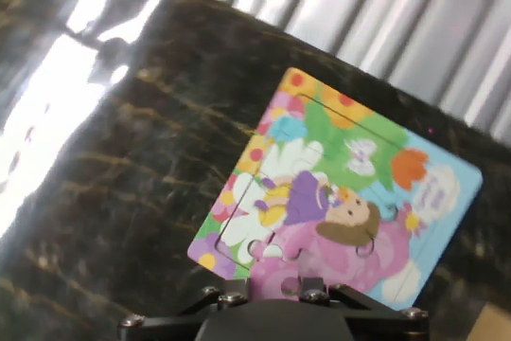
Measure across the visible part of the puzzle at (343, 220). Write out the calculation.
Physical span ~ 15.0 cm
Edge pixels: (237, 162), (432, 270)
Apparent span = sqrt((432 - 237)**2 + (270 - 162)**2) = 223 px
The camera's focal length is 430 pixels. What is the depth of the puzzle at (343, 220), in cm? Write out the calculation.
Distance = focal length * physical span / apparent span = 430 * 15.0 / 223 = 28.9 cm
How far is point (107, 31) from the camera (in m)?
0.30
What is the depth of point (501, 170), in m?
0.29
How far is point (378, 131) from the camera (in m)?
0.29
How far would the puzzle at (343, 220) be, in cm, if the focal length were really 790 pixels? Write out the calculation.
Distance = focal length * physical span / apparent span = 790 * 15.0 / 223 = 53.1 cm
